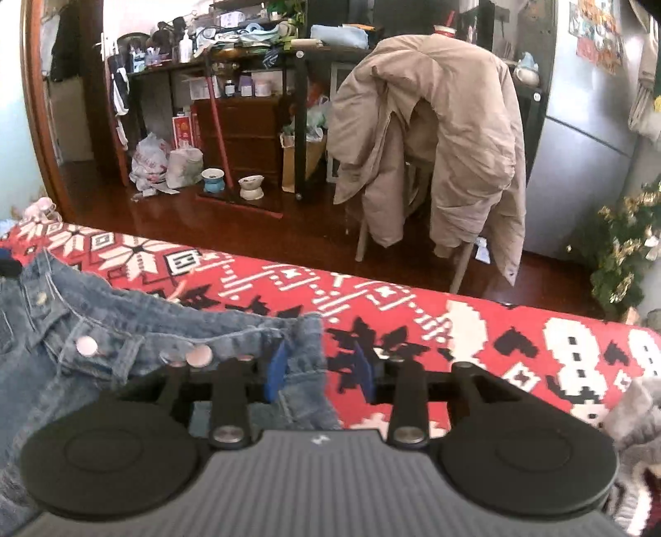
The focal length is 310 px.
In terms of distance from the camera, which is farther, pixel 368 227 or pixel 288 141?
pixel 288 141

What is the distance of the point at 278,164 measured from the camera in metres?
1.456

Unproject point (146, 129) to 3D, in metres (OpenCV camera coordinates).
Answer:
(-1.180, -0.968, 1.690)

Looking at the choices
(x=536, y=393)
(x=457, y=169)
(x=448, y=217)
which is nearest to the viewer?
(x=536, y=393)

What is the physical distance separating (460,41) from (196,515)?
2.638 ft

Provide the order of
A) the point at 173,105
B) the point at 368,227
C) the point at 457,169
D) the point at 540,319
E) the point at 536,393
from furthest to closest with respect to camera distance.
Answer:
the point at 173,105, the point at 368,227, the point at 457,169, the point at 540,319, the point at 536,393

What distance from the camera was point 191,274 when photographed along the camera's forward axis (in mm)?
258

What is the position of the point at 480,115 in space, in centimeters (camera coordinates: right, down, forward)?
(33.8, -32.5, 51.5)

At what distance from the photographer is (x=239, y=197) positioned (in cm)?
147.1

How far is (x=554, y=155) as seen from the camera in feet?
2.834

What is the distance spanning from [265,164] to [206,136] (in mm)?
387

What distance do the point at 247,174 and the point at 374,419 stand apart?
152.5cm

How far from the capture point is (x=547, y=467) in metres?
0.036

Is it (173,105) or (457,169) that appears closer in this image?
(457,169)

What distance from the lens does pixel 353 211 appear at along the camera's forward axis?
38.71 inches

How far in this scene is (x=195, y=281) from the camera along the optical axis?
25.2 cm

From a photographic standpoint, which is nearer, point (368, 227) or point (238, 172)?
point (368, 227)

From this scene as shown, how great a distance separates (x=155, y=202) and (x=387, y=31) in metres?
1.517

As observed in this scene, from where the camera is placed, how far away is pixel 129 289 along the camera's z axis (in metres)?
0.236

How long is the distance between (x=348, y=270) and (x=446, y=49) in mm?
773

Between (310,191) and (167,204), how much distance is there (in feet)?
2.506

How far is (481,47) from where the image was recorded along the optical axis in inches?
43.44

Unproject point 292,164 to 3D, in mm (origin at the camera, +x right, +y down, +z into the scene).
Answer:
(-129, -520, 1427)
